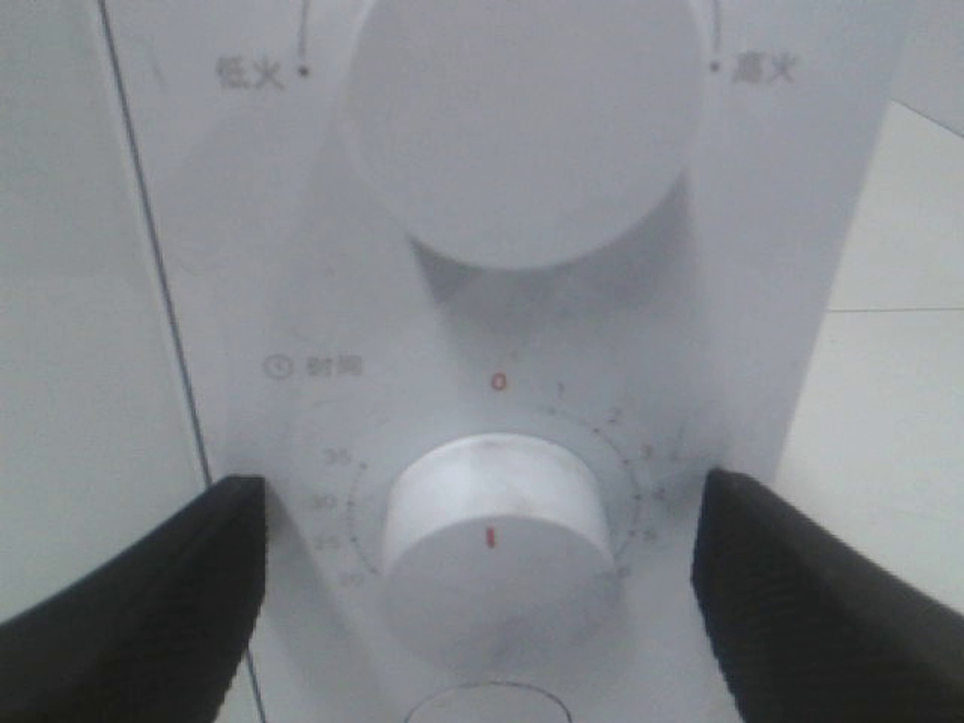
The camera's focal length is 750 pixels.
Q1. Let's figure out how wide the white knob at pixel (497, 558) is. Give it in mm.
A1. 34

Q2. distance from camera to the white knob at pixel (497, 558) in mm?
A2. 109

